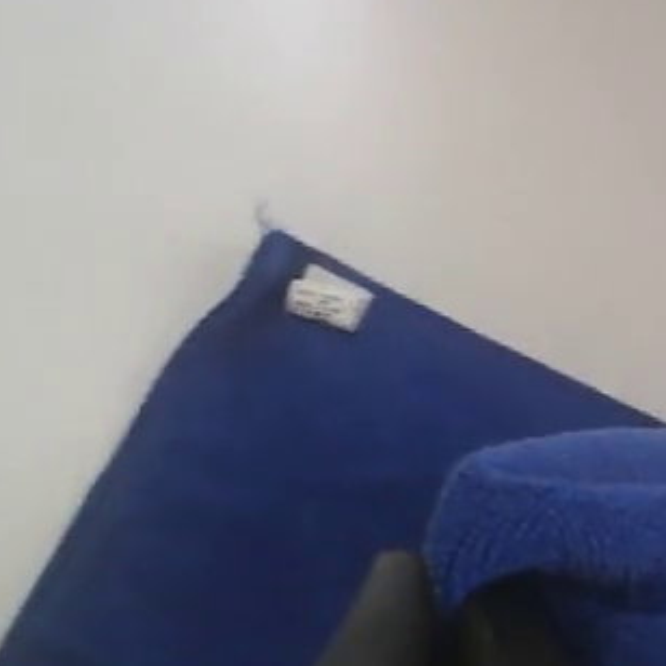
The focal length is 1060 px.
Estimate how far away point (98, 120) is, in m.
0.421
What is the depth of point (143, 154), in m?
0.416
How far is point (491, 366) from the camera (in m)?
0.384
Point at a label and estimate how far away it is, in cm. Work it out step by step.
Pixel: (327, 301)
Edges: (291, 282), (363, 317)
Apparent size = √((363 − 291)² + (317 − 282)²) = 80 px
Physical size ≈ 3.0 cm
Distance = focal length × physical size / apparent size = 1060 × 3.0 / 80 = 39.8 cm
